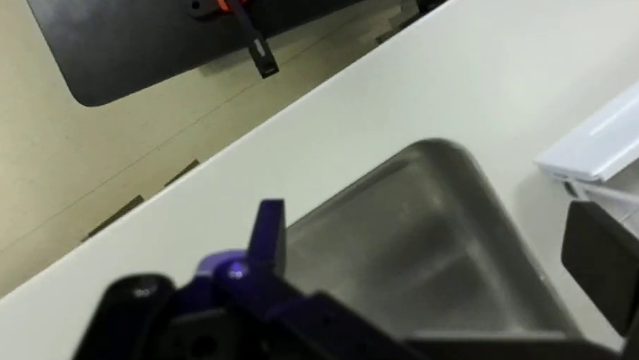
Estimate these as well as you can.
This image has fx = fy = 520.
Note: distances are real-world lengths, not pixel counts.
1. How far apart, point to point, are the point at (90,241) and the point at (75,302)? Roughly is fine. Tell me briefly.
Approximately 0.07 m.
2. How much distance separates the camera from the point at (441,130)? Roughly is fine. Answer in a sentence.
The camera is 0.54 m from the point at (441,130).
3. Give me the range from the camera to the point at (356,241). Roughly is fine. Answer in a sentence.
The depth is 0.71 m.
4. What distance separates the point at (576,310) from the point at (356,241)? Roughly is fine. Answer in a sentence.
I'd say 0.28 m.
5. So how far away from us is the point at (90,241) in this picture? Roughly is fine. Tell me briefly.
0.53 m or so.
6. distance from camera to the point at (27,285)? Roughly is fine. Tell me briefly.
About 0.53 m.
